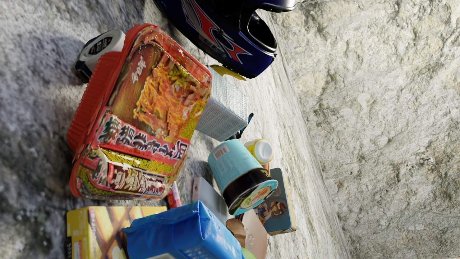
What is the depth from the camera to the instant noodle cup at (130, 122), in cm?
38.5
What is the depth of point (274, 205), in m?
0.874
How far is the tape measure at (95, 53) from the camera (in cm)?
40.8
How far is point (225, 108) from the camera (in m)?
0.573
